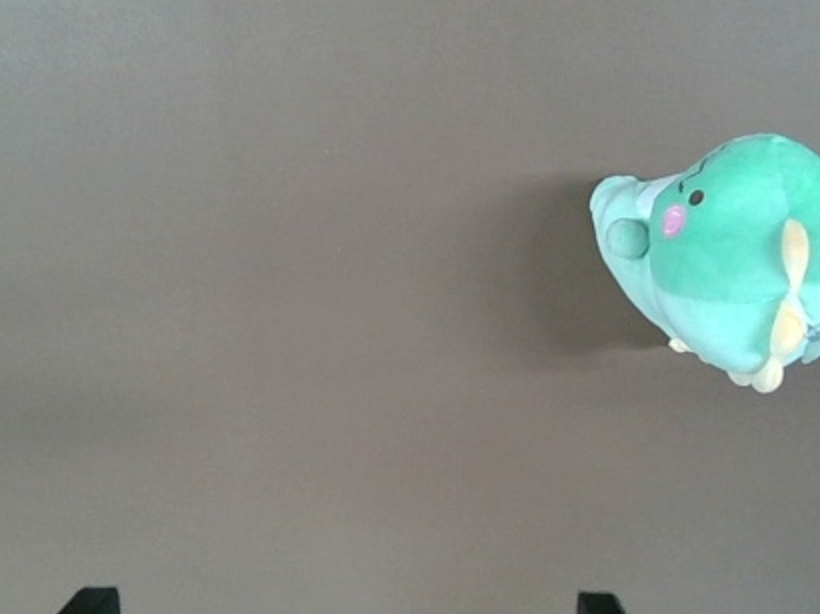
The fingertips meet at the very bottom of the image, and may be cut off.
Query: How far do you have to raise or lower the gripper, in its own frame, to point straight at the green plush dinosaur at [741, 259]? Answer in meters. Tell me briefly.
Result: It's 0.069 metres up.
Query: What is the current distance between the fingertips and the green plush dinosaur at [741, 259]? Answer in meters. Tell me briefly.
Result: That's about 0.294 metres.
